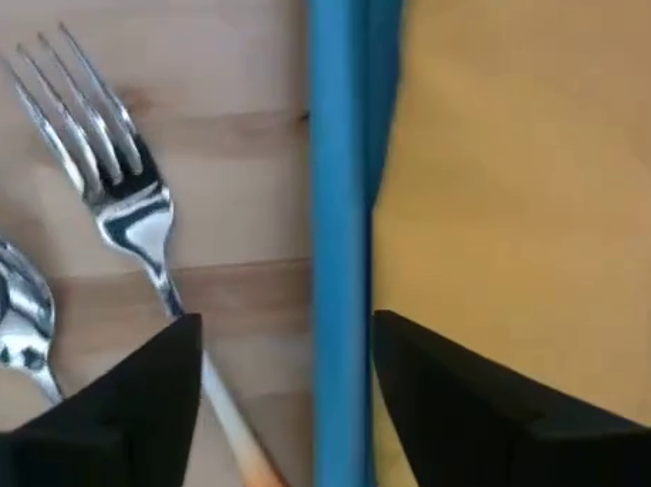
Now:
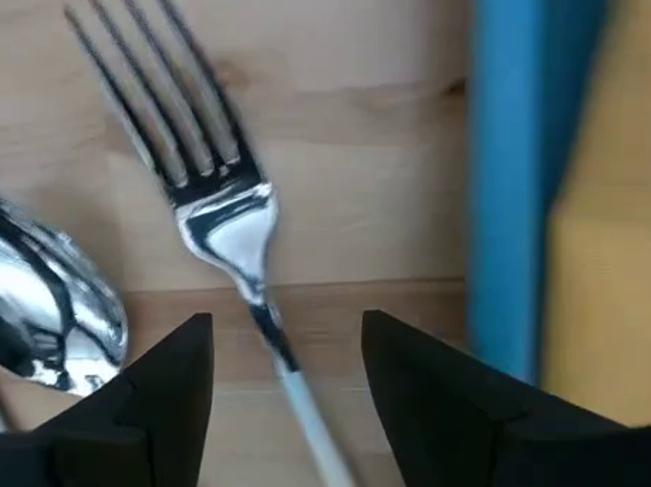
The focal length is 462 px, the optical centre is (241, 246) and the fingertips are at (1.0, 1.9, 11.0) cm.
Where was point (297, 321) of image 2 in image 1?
[192, 296]
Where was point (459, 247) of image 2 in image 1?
[307, 237]
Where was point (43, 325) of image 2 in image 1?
out of view
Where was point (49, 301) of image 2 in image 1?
out of view
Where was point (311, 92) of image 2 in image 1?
[199, 117]
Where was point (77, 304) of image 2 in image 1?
[13, 291]
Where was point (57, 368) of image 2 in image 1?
out of view
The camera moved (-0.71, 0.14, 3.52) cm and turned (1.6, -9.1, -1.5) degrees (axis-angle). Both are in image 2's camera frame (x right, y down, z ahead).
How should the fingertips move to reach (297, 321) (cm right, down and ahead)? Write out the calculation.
Same point in image 1: (192, 296)
Lens distortion: small
With the camera's turn undone = (192, 296) rotated by (-1.6, 9.1, 1.5) degrees = (264, 309)
Parallax in x = 264 - 297 = -33 px
Pixels from centre = 264 - 241 = 23 px
Depth = (focal length · move right - pixels from centre · move ahead) / parallax = (462 · (-0.71) - 23 · 3.52) / (-33) = (-328.02 - 80.96) / (-33) = -408.98 / (-33) = 12.4 cm
Right of the camera = (x - centre x) · depth / focal length = (297 - 241) · 12.4 / 462 = 1.5 cm
Down from the camera = (y - centre y) · depth / focal length = (321 - 246) · 12.4 / 462 = 2.0 cm
Offset = (right, down, depth) - fingertips = (1.5, 2.0, 12.4) - (1.0, 1.9, 11.0) = (0.5, 0.1, 1.4) cm
Would closing now pinch that exact spot? maybe
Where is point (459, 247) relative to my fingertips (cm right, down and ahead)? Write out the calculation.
Same point in image 1: (307, 237)
Lens distortion: small
With the camera's turn undone = (307, 237) rotated by (-1.6, 9.1, 1.5) degrees = (384, 253)
Parallax in x = 384 - 459 = -75 px
Pixels from centre = 384 - 241 = 143 px
Depth = (focal length · move right - pixels from centre · move ahead) / parallax = (462 · (-0.71) - 143 · 3.52) / (-75) = (-328.02 - 503.36) / (-75) = -831.38 / (-75) = 11.1 cm
Right of the camera = (x - centre x) · depth / focal length = (459 - 241) · 11.1 / 462 = 5.2 cm
Down from the camera = (y - centre y) · depth / focal length = (247 - 246) · 11.1 / 462 = 0.0 cm
Offset = (right, down, depth) - fingertips = (5.2, 0.0, 11.1) - (1.0, 1.9, 11.0) = (4.2, -1.9, 0.1) cm
Would closing now pinch that exact spot? maybe
